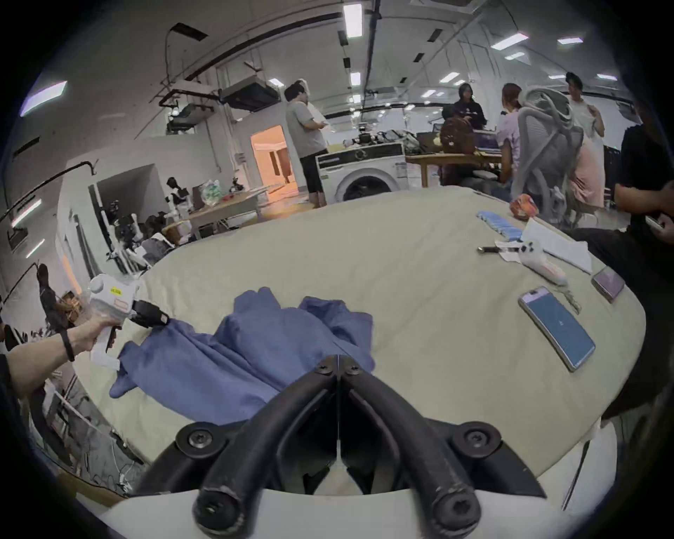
Operator: From where this photo was taken, how far away is the spot at pixel (436, 148) (centimeters)? Answer in JSON.
Robot: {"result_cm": 122}
Operator: Depth reading at the spot at pixel (503, 277) (centimeters)? Answer in JSON.
Robot: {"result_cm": 27}
Operator: Roughly how far is the spot at pixel (395, 186) from the spot at pixel (428, 119) in the actual scene (centimeters)? Answer in JSON.
Robot: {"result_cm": 766}
